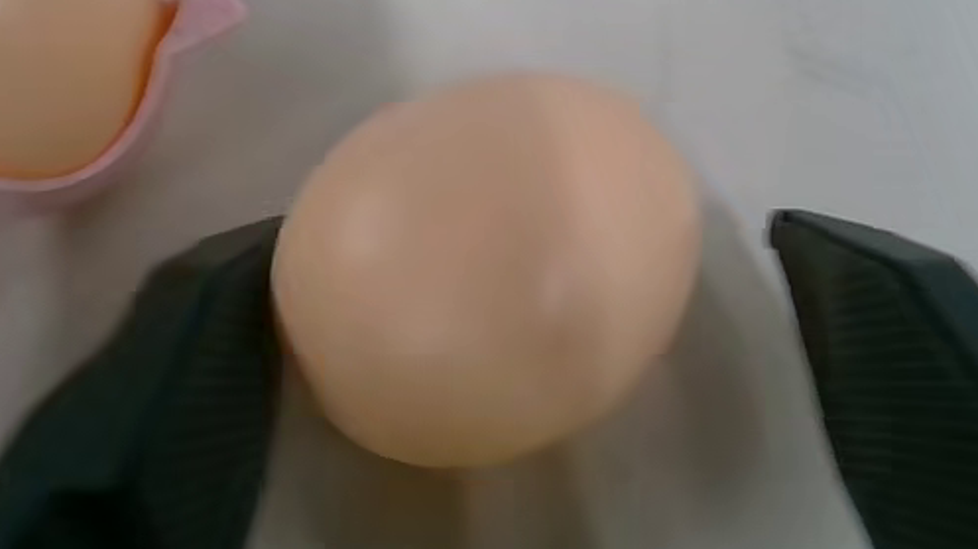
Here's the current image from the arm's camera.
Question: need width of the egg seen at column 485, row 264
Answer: Just about 46 millimeters.

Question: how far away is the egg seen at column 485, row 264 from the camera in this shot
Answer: About 73 millimeters.

